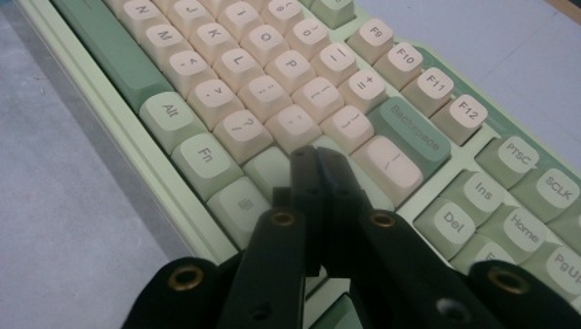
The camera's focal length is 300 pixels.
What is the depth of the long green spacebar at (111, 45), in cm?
12.4
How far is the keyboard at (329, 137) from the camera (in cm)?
13.1
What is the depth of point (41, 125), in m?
0.130
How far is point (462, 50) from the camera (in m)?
0.221
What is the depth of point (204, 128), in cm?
11.5
